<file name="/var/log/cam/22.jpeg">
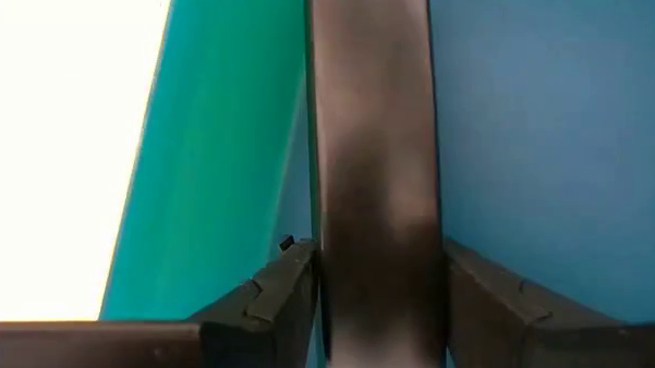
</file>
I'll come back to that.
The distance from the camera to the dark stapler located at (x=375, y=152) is 89 millimetres.
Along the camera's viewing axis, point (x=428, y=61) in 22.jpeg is 90 millimetres out.
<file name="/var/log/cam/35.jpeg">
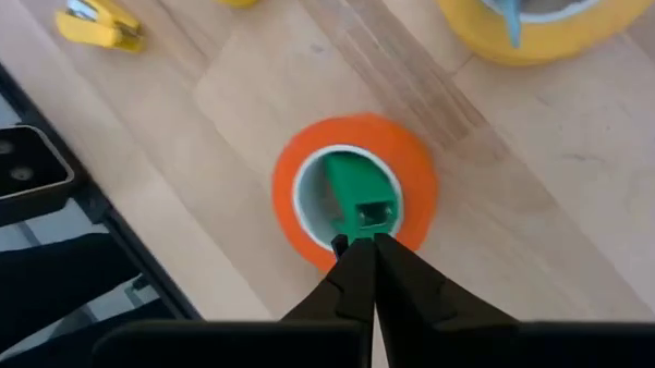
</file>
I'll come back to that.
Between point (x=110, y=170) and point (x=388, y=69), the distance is 169 millimetres.
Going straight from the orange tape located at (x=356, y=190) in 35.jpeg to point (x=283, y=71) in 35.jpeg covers 71 millimetres.
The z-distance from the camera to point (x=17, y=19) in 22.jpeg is 246 millimetres.
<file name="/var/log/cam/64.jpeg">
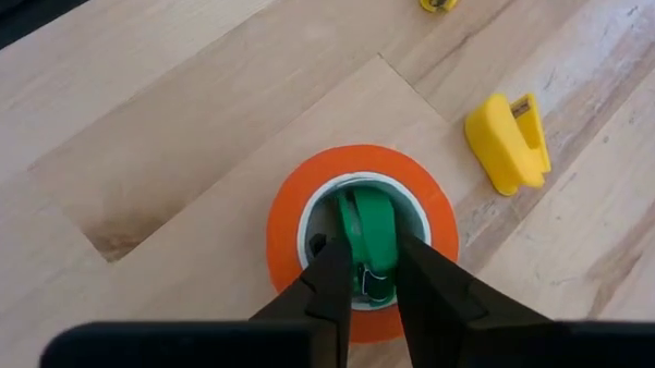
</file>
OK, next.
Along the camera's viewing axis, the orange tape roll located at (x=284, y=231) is 105 millimetres out.
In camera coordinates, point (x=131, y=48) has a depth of 137 millimetres.
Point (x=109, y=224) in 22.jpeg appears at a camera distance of 193 millimetres.
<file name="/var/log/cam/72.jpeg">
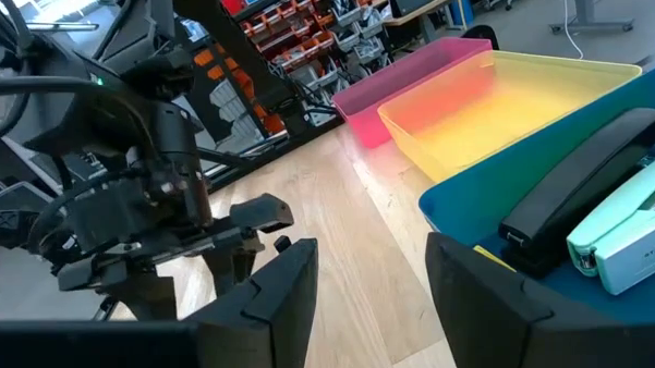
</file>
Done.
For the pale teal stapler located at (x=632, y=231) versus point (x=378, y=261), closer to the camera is the pale teal stapler located at (x=632, y=231).
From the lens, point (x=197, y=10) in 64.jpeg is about 145 millimetres away.
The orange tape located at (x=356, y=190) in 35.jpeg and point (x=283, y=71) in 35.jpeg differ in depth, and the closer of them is the orange tape located at (x=356, y=190) in 35.jpeg.
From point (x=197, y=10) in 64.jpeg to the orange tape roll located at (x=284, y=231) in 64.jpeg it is 102 millimetres.
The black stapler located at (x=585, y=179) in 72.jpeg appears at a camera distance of 241 millimetres.
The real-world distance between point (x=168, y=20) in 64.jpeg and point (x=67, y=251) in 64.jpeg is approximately 94 millimetres.
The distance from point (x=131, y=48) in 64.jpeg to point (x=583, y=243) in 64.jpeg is 200 millimetres.
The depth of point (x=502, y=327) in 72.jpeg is 64 millimetres.
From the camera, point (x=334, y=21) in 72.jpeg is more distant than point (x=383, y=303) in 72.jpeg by 1941 millimetres.
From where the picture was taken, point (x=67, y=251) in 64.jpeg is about 119 millimetres away.
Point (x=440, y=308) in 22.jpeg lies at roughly 87 millimetres from the camera.
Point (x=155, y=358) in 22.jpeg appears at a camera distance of 36 millimetres.
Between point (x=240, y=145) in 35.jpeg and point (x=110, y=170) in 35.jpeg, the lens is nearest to point (x=240, y=145) in 35.jpeg.
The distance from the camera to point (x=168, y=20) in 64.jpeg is 142 millimetres.
